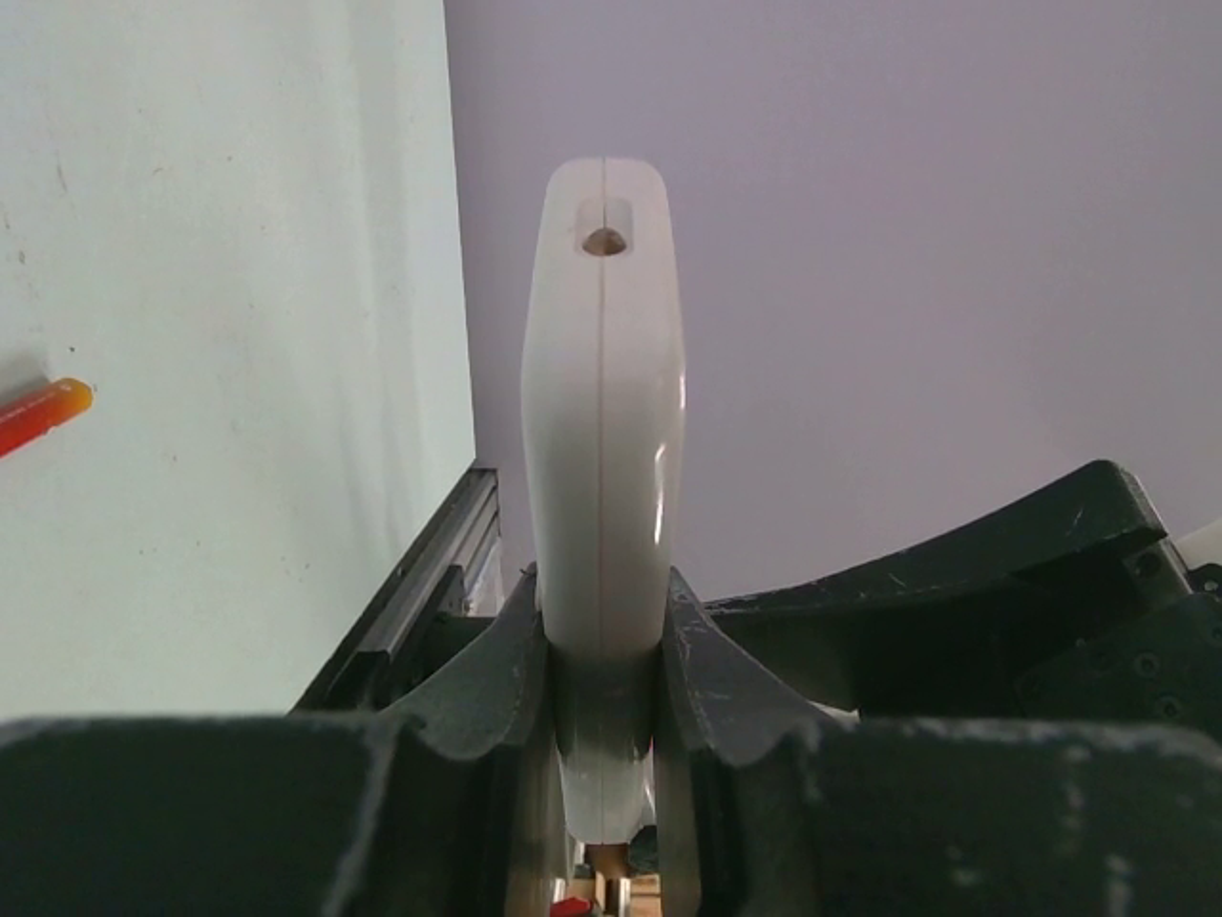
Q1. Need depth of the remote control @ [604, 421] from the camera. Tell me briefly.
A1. From the viewpoint of this photo, the remote control @ [604, 421] is 0.077m away.

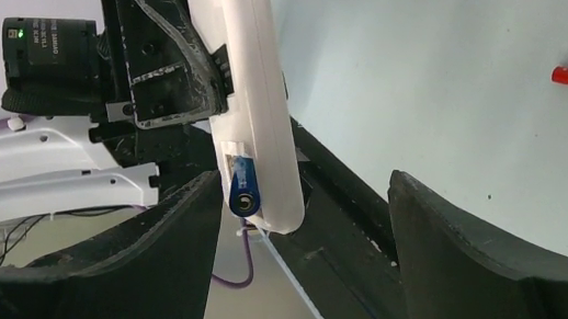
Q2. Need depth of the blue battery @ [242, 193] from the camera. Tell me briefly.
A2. From the viewpoint of this photo, the blue battery @ [242, 193] is 0.142m away.

